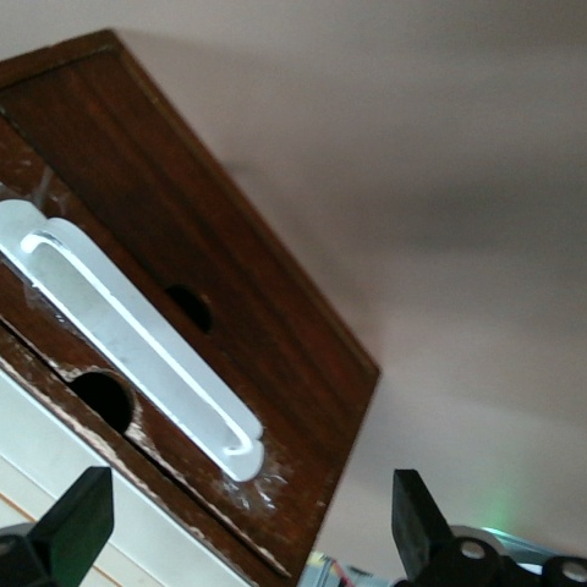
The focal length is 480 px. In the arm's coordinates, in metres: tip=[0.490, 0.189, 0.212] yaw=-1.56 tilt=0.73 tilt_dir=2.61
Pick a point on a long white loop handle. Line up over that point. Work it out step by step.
Long white loop handle: at (121, 339)
Where the gripper would land: (407, 164)
Gap right in the picture ≈ -0.111 m
Gap up in the picture ≈ -0.048 m
Picture right, in the arm's axes = (cos(yaw), sin(yaw)) = (cos(-1.56), sin(-1.56)) = (0.011, -1.000)
Picture up, in the arm's axes = (-sin(yaw), cos(yaw)) = (1.000, 0.011)
Move = gap right × picture right + gap up × picture up = -0.111 × (0.011, -1.000) + (-0.048) × (1.000, 0.011) = (-0.049, 0.110) m
Goal = tip + move = (0.490, 0.189) + (-0.049, 0.110) = (0.441, 0.299) m
Distance to move = √((-0.049)² + 0.110²) = 0.120 m
Lined up before the move (within 0.02 m)? 0.120 ≥ 0.02, so no
